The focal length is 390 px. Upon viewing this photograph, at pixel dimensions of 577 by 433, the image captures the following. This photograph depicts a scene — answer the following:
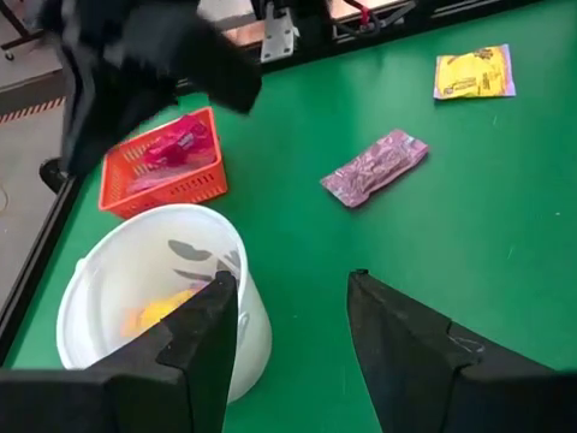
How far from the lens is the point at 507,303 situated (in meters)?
0.309

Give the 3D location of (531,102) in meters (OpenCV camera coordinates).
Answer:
(0.253, -0.118, 0.425)

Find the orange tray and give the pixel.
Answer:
(165,171)

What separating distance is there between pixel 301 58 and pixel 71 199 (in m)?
0.394

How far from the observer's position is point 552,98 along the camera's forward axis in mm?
421

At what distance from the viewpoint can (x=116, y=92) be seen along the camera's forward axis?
0.696ft

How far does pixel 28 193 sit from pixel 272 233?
7.644 ft

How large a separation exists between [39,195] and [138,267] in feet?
7.283

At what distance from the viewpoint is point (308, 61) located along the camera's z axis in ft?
1.921

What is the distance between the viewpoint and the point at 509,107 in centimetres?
42.8

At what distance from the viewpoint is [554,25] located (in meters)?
0.485

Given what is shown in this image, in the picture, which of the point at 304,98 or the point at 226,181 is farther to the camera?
the point at 304,98

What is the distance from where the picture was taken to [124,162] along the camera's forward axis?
0.503 m

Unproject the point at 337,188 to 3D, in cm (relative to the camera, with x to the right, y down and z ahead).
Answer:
(5.0, -3.0, 41.6)

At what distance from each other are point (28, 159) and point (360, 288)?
2898 millimetres

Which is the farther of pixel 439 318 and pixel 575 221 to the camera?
pixel 575 221

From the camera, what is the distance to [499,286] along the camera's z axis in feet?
1.047

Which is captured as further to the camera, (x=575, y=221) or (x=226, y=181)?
(x=226, y=181)
